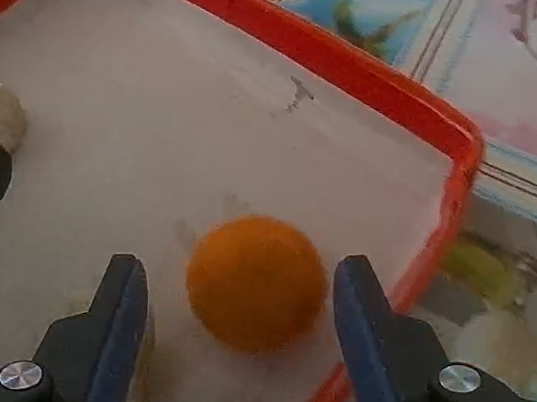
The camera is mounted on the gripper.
Question: What gripper opening do I need for the orange located at [254, 283]? Measure in centimeters.
Answer: 3.5cm

Question: How far back from the lens is the orange located at [254, 283]? Measure in centimeters.
Answer: The camera is 13.6cm from the orange located at [254, 283].

